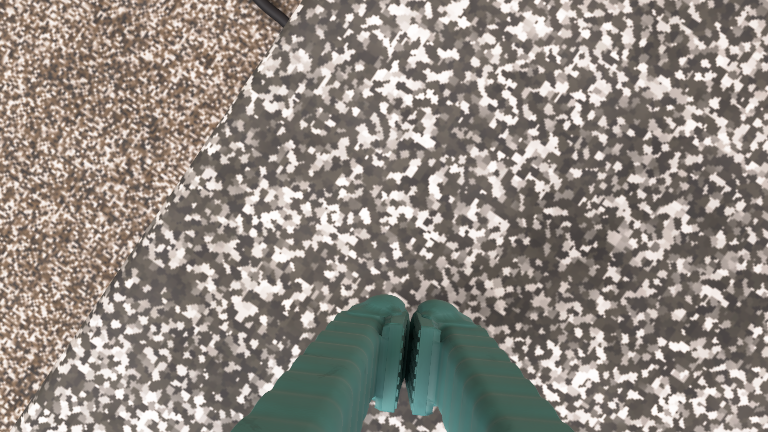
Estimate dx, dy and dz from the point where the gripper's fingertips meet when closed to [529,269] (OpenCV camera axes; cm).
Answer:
(6.7, -3.5, 4.1)

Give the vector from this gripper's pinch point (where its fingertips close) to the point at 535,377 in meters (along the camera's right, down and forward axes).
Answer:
(0.071, 0.024, 0.042)

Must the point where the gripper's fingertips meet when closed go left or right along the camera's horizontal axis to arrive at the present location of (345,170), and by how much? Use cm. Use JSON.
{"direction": "left", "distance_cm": 3.2}

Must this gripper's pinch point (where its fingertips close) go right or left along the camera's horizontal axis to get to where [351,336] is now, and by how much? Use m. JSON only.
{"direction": "left", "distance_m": 0.023}

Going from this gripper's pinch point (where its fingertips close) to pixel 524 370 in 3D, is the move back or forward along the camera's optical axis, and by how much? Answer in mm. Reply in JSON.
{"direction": "forward", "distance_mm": 43}

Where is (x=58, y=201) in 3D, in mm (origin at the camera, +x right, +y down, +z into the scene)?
(-595, -27, 1149)

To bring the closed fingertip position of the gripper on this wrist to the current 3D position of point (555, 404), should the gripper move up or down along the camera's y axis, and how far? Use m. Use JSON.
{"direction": "down", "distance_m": 0.038}

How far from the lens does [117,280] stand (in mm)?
347

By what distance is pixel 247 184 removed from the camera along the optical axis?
341mm

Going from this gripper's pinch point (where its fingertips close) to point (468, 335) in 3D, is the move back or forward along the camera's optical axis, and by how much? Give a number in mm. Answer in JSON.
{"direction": "back", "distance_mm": 31}

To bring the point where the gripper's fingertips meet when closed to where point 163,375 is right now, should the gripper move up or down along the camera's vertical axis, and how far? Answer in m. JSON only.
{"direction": "down", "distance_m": 0.024}

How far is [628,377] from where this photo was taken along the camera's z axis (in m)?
0.337

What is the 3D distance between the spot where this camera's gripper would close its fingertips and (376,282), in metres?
0.054

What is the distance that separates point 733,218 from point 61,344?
1157 millimetres

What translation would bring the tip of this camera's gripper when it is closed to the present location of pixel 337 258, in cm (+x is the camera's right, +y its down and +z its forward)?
(-3.6, -4.0, 4.4)

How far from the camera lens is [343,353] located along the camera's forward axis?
0.702 ft

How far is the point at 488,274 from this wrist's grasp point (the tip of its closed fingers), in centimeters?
6.9

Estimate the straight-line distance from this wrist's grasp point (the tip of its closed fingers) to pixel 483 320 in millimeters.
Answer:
61

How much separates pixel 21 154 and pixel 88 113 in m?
0.146

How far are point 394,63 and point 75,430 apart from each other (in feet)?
0.877
